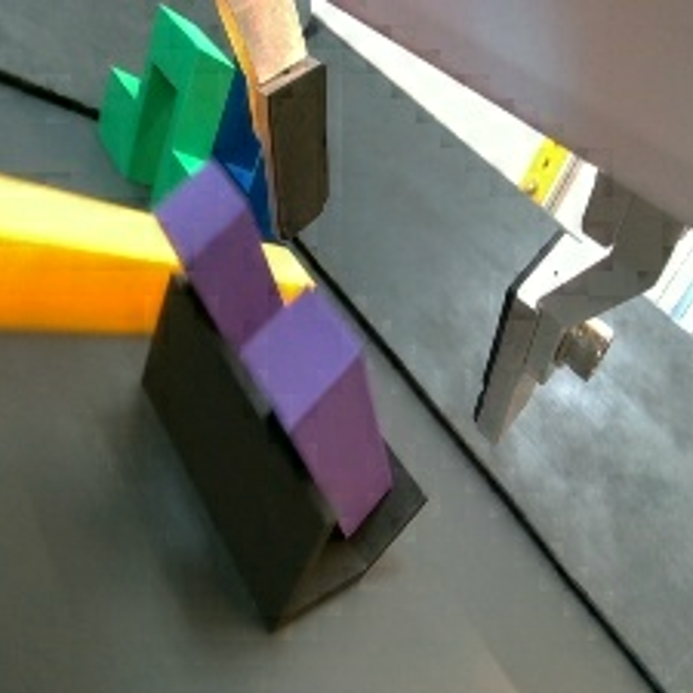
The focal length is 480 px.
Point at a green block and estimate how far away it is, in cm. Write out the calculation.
Pixel: (158, 127)
Opposite edges: (120, 171), (211, 43)
Size in pixels = sqrt((211 - 120)^2 + (171 - 43)^2) = 157 px
Physical size ≈ 11.2 cm
Distance from the camera = focal length * physical size / size in pixels = 480 * 11.2 / 157 = 34.2 cm
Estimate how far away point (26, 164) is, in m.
0.31
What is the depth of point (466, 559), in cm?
29.5
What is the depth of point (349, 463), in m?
0.19
